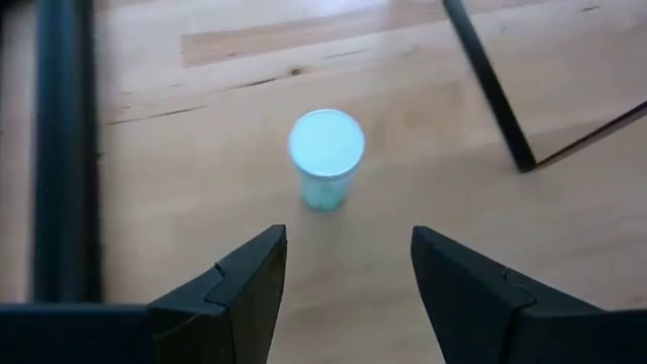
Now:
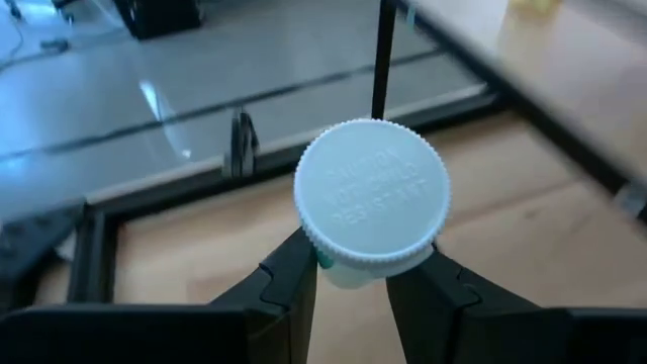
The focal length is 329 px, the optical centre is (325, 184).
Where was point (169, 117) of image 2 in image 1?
out of view
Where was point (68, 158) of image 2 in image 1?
out of view
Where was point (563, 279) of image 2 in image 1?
[599, 79]
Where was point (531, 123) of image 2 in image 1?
out of view
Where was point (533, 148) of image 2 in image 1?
out of view
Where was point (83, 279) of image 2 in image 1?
[56, 16]
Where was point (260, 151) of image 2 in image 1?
out of view
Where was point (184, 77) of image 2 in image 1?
out of view
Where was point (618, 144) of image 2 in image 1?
out of view
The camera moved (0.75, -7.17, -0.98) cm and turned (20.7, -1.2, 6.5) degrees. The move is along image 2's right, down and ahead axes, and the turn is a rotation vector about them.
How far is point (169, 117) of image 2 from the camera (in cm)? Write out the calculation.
Match in image 1: out of view, so can't triangulate
Estimated depth ~ 156.7 cm
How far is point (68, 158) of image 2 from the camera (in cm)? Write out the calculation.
Match in image 1: out of view, so can't triangulate
Estimated depth ~ 143.3 cm
